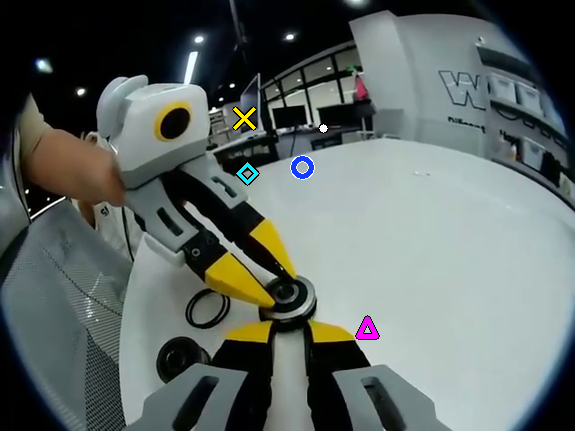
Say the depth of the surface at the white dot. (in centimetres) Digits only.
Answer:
198.7
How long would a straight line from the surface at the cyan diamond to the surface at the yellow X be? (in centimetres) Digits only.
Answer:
38.7
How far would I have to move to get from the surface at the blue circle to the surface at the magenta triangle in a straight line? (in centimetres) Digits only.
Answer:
45.4
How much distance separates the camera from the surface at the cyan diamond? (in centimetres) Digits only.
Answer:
56.5
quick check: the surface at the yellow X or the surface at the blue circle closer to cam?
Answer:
surface at the blue circle
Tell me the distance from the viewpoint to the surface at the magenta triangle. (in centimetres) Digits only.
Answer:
11.2
